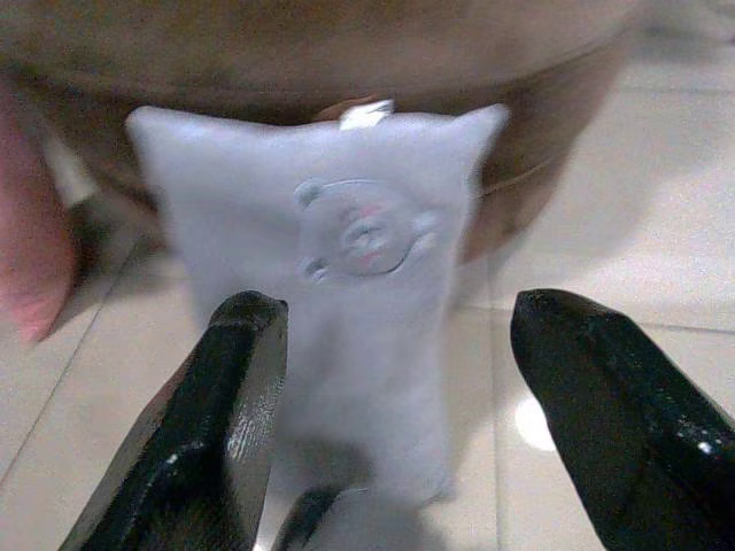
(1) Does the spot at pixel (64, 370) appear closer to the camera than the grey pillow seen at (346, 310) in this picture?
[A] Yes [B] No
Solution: B
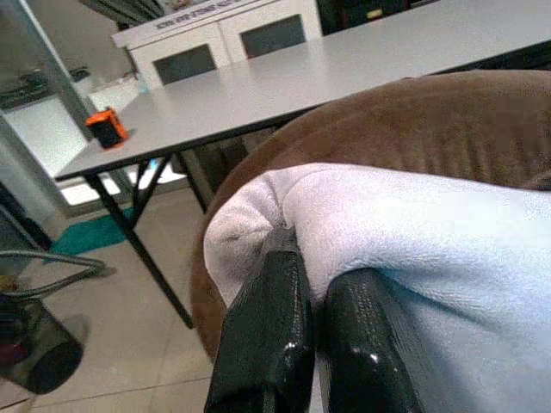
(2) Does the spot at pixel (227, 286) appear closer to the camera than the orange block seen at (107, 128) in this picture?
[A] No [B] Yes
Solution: B
